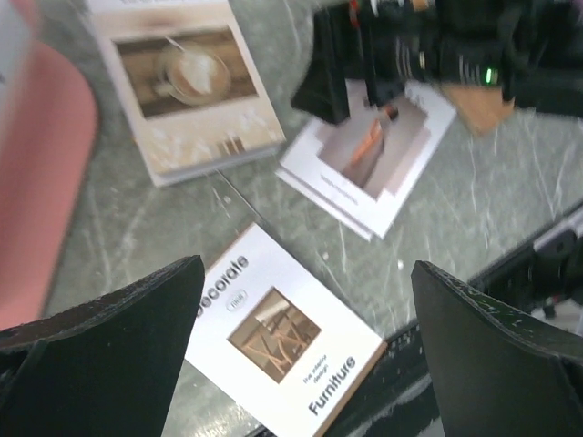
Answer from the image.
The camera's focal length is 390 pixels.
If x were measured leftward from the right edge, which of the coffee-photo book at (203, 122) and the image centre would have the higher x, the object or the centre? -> the object
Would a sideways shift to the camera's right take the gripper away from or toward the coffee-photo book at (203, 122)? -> away from
